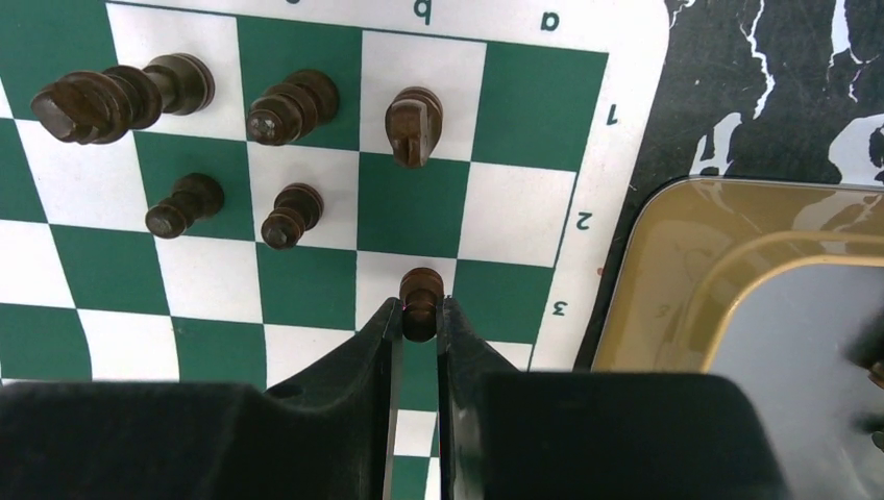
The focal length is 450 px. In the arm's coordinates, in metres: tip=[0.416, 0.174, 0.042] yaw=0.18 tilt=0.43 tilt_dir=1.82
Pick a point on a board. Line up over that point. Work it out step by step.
Board: pixel (130, 306)
Going straight down, the gripper lands at: (420, 295)
Gap right in the image: about -0.116 m
Gap up in the image: about -0.016 m
Image right, in the arm's axes = (cos(yaw), sin(yaw)) = (cos(0.18), sin(0.18)) = (0.984, 0.179)
Image up, in the arm's axes = (-sin(yaw), cos(yaw)) = (-0.179, 0.984)
Move = gap right * image right + gap up * image up = -0.116 * (0.984, 0.179) + (-0.016) * (-0.179, 0.984) = (-0.111, -0.037) m
Target = tip + move = (0.416, 0.174) + (-0.111, -0.037) = (0.305, 0.137) m
Distance to move = sqrt((-0.111)^2 + (-0.037)^2) = 0.117 m
Lined up before moving (within 0.02 m)? 0.117 >= 0.02, so no
